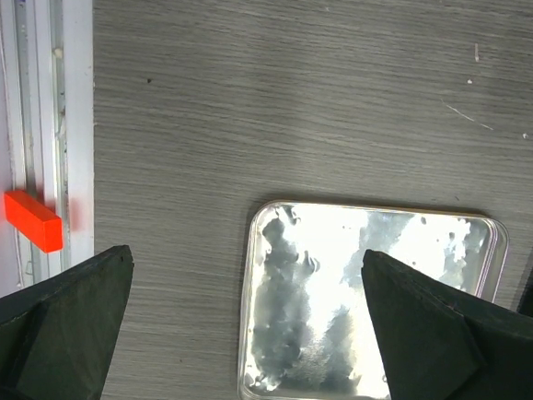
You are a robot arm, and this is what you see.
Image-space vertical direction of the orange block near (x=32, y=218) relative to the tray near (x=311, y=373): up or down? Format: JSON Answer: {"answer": "up"}
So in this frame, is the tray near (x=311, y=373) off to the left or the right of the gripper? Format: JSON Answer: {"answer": "right"}
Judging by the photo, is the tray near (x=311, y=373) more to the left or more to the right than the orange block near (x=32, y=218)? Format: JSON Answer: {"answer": "right"}
